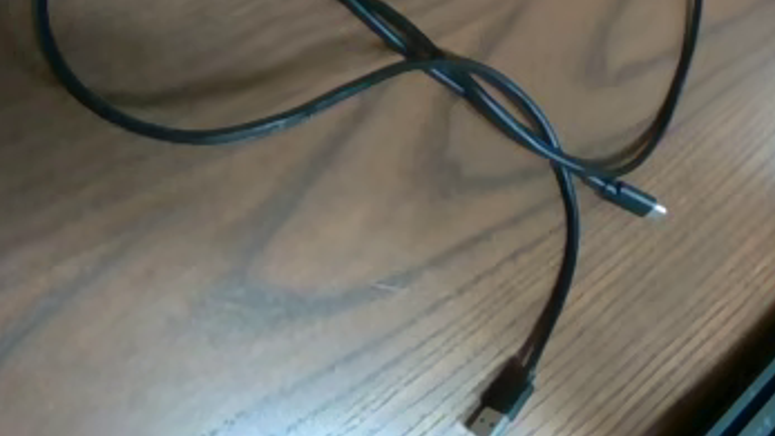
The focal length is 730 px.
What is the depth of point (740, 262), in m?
0.376
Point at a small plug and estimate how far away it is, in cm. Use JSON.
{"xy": [505, 396], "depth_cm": 30.7}
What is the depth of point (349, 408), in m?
0.280
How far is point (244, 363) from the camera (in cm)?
26.4
